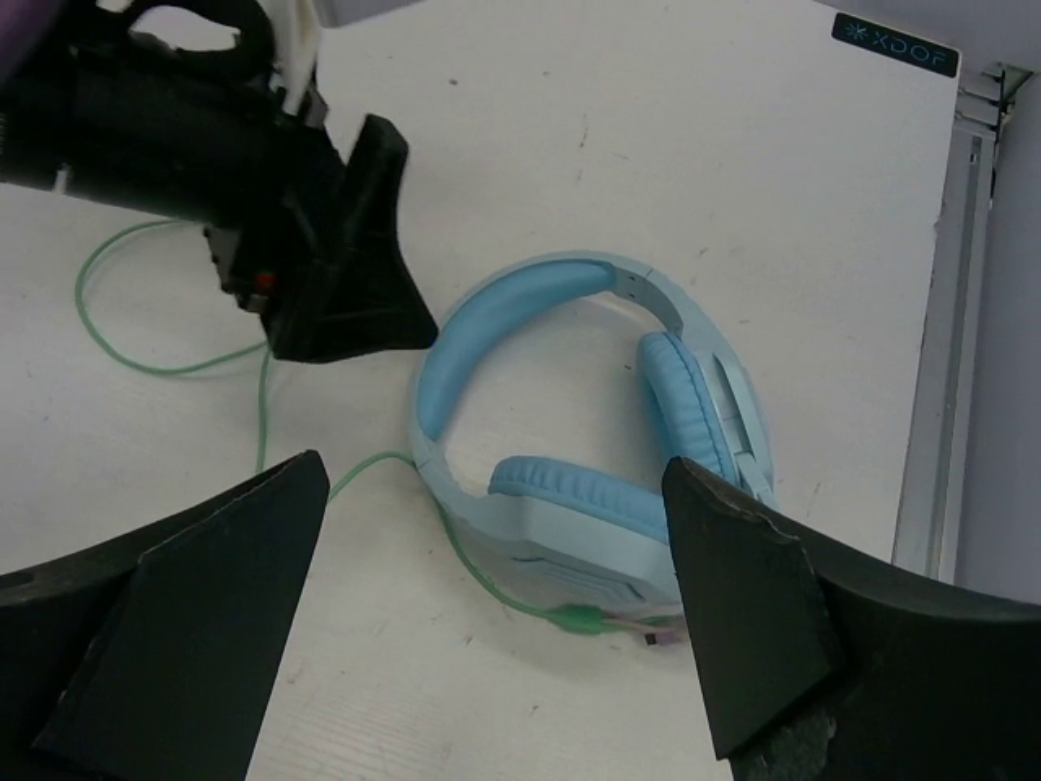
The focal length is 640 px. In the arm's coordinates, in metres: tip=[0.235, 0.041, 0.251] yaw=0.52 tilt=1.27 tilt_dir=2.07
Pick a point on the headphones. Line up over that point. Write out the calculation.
Headphones: at (561, 521)
Where the gripper would land: (484, 581)
Error right in the image ≈ 0.035 m
Error up in the image ≈ 0.018 m
Image right, in the arm's axes = (cos(yaw), sin(yaw)) = (cos(0.52), sin(0.52)) = (0.868, 0.497)
Image up, in the arm's axes = (-sin(yaw), cos(yaw)) = (-0.497, 0.868)
Move = error right · image right + error up · image up = 0.035 · (0.868, 0.497) + 0.018 · (-0.497, 0.868) = (0.021, 0.033) m
Goal = tip + move = (0.235, 0.041) + (0.021, 0.033) = (0.256, 0.074) m
Length of the move = √(0.021² + 0.033²) = 0.039 m
Already lined up (within 0.02 m)? 0.039 ≥ 0.02, so no
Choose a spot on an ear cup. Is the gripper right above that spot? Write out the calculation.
Ear cup: at (573, 487)
Where the gripper would land: (484, 581)
Error right in the image ≈ 0.040 m
Error up in the image ≈ 0.034 m
Image right, in the arm's axes = (cos(yaw), sin(yaw)) = (cos(0.52), sin(0.52)) = (0.868, 0.497)
Image up, in the arm's axes = (-sin(yaw), cos(yaw)) = (-0.497, 0.868)
Move = error right · image right + error up · image up = 0.040 · (0.868, 0.497) + 0.034 · (-0.497, 0.868) = (0.018, 0.049) m
Goal = tip + move = (0.235, 0.041) + (0.018, 0.049) = (0.253, 0.090) m
Length of the move = √(0.018² + 0.049²) = 0.052 m
Lined up (within 0.02 m)? 0.052 ≥ 0.02, so no
